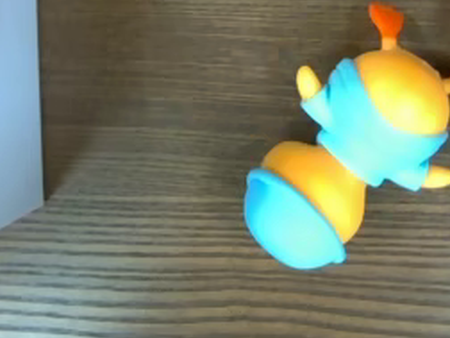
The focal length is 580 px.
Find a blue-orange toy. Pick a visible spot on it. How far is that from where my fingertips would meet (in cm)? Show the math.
Where the fingertips would meet: pixel (243, 316), depth ≈ 9.5 cm
Blue-orange toy: pixel (379, 111), depth ≈ 22.7 cm
Ahead = object depth - fingertip depth = 22.7 - 9.5 = 13.2 cm
Right of the fingertips ≈ 5.3 cm
Down from the fingertips ≈ -3.2 cm
Straight-line distance = √(ahead² + right² + down²) = √(13.2² + 5.3² + (-3.2)²) = 14.6 cm
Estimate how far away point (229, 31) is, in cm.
27.8
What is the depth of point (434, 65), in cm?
26.9
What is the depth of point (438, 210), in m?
0.274
